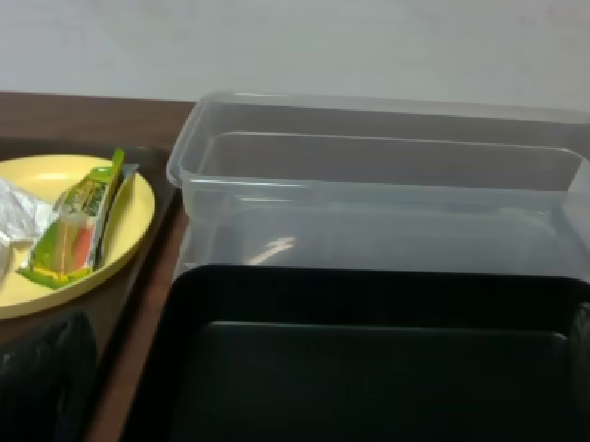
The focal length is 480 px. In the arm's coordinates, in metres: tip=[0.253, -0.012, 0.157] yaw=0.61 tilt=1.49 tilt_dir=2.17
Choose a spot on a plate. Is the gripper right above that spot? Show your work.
Plate: pixel (45, 175)
Where the gripper would land: below the picture
Error right in the picture: about -0.235 m
Error up in the picture: about 0.295 m
Picture right, in the arm's axes = (cos(yaw), sin(yaw)) = (cos(0.61), sin(0.61)) = (0.820, 0.573)
Picture up, in the arm's axes = (-sin(yaw), cos(yaw)) = (-0.573, 0.820)
Move = error right * picture right + error up * picture up = -0.235 * (0.820, 0.573) + 0.295 * (-0.573, 0.820) = (-0.362, 0.107) m
Target = tip + move = (0.253, -0.012) + (-0.362, 0.107) = (-0.109, 0.095) m
Distance to move = sqrt((-0.362)^2 + 0.107^2) = 0.377 m
Lined up (within 0.02 m)? 0.377 >= 0.02, so no
